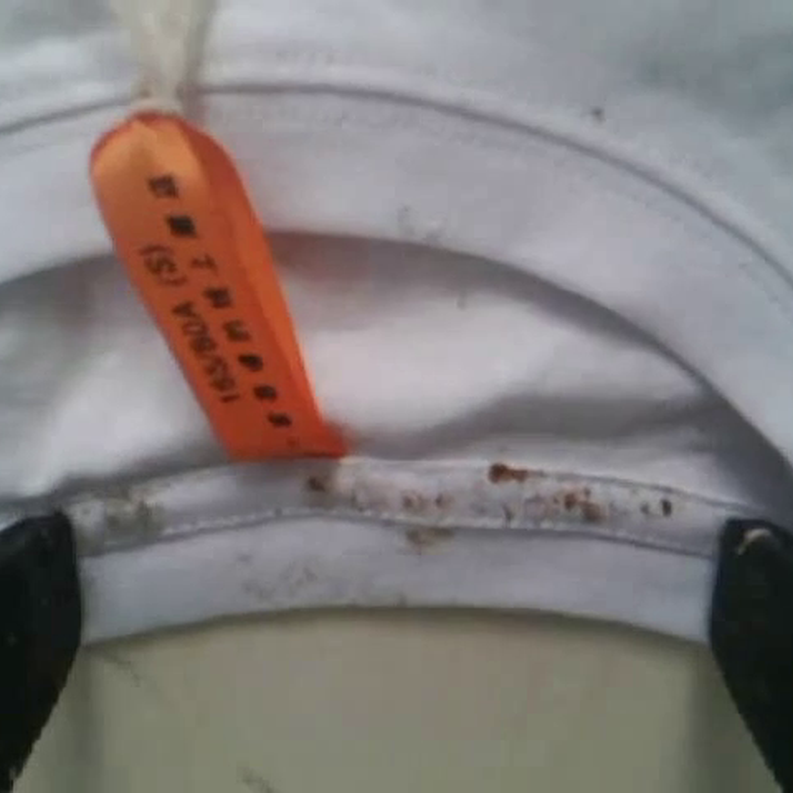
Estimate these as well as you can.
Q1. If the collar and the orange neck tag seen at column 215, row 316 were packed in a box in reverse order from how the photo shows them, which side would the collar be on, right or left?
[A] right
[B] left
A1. [B]

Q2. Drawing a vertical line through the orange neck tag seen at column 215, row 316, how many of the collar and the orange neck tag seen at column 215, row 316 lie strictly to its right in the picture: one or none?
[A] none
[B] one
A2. [B]

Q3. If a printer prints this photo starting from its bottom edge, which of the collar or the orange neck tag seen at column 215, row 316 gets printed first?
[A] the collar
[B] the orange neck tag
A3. [A]

